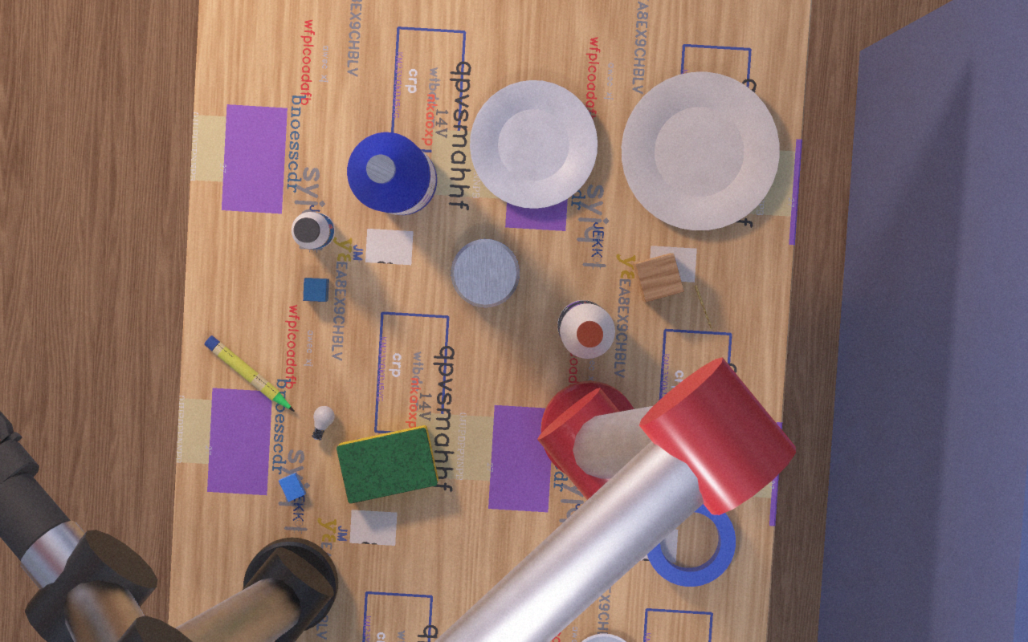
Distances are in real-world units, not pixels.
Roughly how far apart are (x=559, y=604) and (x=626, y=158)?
2.382ft

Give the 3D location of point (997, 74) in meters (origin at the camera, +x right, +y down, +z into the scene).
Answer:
(0.626, -0.320, 2.011)

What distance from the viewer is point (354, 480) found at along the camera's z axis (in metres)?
1.93

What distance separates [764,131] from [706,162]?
0.268ft

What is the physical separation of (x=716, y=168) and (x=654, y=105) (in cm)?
11.2

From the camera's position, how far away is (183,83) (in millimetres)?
2856

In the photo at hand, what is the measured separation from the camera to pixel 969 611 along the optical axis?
1989 mm

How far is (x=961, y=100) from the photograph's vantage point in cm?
216.6

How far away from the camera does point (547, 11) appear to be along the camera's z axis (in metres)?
1.93

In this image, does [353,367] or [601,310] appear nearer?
[601,310]

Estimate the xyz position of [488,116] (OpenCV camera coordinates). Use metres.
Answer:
(-0.031, -0.254, 1.926)

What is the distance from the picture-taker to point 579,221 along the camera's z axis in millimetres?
1947

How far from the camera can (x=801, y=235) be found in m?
2.87

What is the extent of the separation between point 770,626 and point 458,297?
1256 mm

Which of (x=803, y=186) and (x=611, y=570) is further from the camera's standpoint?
(x=803, y=186)

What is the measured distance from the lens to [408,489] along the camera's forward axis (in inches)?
76.08

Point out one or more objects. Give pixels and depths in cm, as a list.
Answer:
- cube [316,290]: 192.4 cm
- can [485,273]: 191.5 cm
